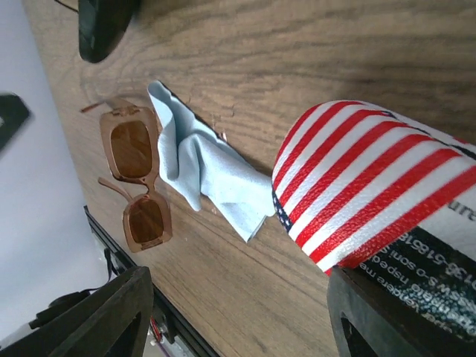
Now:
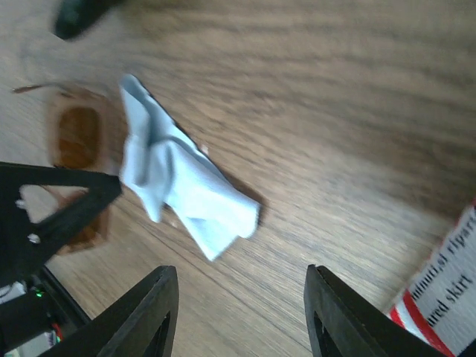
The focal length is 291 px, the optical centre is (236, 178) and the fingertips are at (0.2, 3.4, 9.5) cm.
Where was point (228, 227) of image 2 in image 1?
[255, 208]
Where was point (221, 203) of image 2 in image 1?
[243, 185]
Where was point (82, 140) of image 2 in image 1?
[137, 149]
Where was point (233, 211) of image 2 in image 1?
[254, 192]
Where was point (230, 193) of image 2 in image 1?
[248, 175]
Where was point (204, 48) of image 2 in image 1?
[206, 40]
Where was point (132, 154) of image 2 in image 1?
[162, 152]
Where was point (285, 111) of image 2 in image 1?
[283, 85]
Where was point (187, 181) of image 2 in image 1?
[213, 169]
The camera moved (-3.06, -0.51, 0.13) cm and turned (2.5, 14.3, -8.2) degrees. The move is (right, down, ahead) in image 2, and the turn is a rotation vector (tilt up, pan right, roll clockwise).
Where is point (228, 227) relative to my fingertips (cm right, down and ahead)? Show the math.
Match in image 1: (255, 208)
Lens distortion: small
With the camera's turn undone = (255, 208) rotated by (-2.5, -14.3, 8.2) degrees = (176, 219)
Shift in x = 176 - 228 = -52 px
Pixels from centre = 176 - 236 = -60 px
Depth = (focal length × move right - pixels from centre × move ahead) / shift = (291 × (-3.06) - (-60) × 0.13) / (-52) = (-890.46 - (-7.8)) / (-52) = -882.66 / (-52) = 17.0 cm
Right of the camera = (x - centre x) × depth / focal length = (228 - 236) × 17.0 / 291 = -0.5 cm
Down from the camera = (y - centre y) × depth / focal length = (227 - 178) × 17.0 / 291 = 2.9 cm
Offset = (right, down, depth) - fingertips = (-0.5, 2.9, 17.0) - (0.2, 3.4, 9.5) = (-0.7, -0.5, 7.5) cm
Is that point where the fingertips would close? no
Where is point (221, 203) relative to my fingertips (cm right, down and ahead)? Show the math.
Match in image 1: (243, 185)
Lens distortion: small
With the camera's turn undone = (243, 185) rotated by (-2.5, -14.3, 8.2) degrees = (167, 194)
Shift in x = 167 - 221 = -54 px
Pixels from centre = 167 - 236 = -69 px
Depth = (focal length × move right - pixels from centre × move ahead) / shift = (291 × (-3.06) - (-69) × 0.13) / (-54) = (-890.46 - (-8.97)) / (-54) = -881.49 / (-54) = 16.3 cm
Right of the camera = (x - centre x) × depth / focal length = (221 - 236) × 16.3 / 291 = -0.8 cm
Down from the camera = (y - centre y) × depth / focal length = (203 - 178) × 16.3 / 291 = 1.4 cm
Offset = (right, down, depth) - fingertips = (-0.8, 1.4, 16.3) - (0.2, 3.4, 9.5) = (-1.0, -2.0, 6.8) cm
Is that point where the fingertips would close? no
